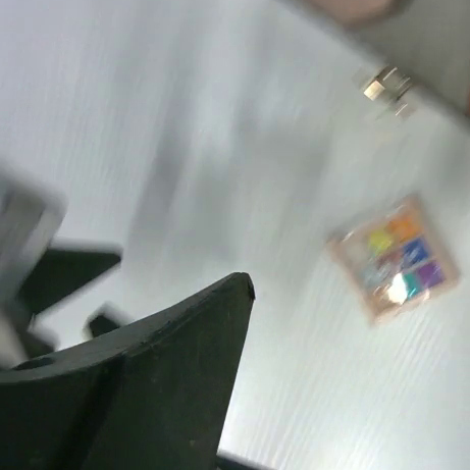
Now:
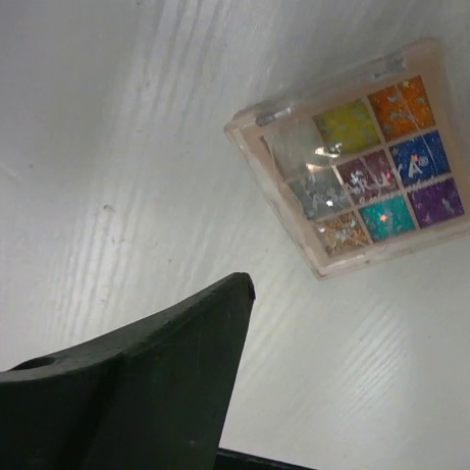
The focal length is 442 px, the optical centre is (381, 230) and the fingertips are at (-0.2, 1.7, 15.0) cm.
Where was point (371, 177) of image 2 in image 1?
[393, 264]
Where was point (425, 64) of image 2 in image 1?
[412, 204]
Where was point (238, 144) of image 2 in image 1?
[329, 252]
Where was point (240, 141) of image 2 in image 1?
[330, 250]
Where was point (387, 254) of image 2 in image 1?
[409, 307]
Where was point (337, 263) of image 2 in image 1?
[383, 315]
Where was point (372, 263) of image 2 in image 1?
[401, 313]
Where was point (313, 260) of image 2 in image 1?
[369, 315]
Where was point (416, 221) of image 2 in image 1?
[421, 286]
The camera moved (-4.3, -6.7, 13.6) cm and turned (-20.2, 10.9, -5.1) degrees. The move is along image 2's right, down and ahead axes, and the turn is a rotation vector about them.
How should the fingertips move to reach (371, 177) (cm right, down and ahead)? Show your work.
Match in image 1: (393, 264)
Lens distortion: small
Corrected for the turn = (393, 264) rotated by (20.2, -10.9, 5.1) degrees = (310, 101)
Shift in y = 101 − 177 = -76 px
Pixels from centre = 101 − 230 = -129 px
Depth = (focal length × move down − pixels from centre × move ahead) ÷ shift = (442 × (-6.7) − (-129) × 13.6) ÷ (-76) = (-2961.4 − (-1754.4)) ÷ (-76) = -1207 ÷ (-76) = 15.9 cm
Right of the camera = (x − centre x) × depth ÷ focal length = (371 − 381) × 15.9 ÷ 442 = -0.4 cm
Down from the camera = (y − centre y) × depth ÷ focal length = (177 − 230) × 15.9 ÷ 442 = -1.9 cm
From the fingertips = (right, down, depth) − fingertips = (-0.4, -1.9, 15.9) − (-0.2, 1.7, 15.0) = (-0.2, -3.6, 0.9) cm
If I closed now, would that point be between the fingertips? no
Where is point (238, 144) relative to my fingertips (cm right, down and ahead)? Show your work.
Match in image 1: (329, 252)
Lens distortion: small
Corrected for the turn = (329, 252) rotated by (20.2, -10.9, 5.1) degrees = (241, 80)
Shift in y = 80 − 144 = -64 px
Pixels from centre = 80 − 230 = -150 px
Depth = (focal length × move down − pixels from centre × move ahead) ÷ shift = (442 × (-6.7) − (-150) × 13.6) ÷ (-64) = (-2961.4 − (-2040)) ÷ (-64) = -921.4 ÷ (-64) = 14.4 cm
Right of the camera = (x − centre x) × depth ÷ focal length = (238 − 381) × 14.4 ÷ 442 = -4.7 cm
Down from the camera = (y − centre y) × depth ÷ focal length = (144 − 230) × 14.4 ÷ 442 = -2.8 cm
From the fingertips = (right, down, depth) − fingertips = (-4.7, -2.8, 14.4) − (-0.2, 1.7, 15.0) = (-4.5, -4.5, -0.6) cm
If I closed now, would that point be between the fingertips? no
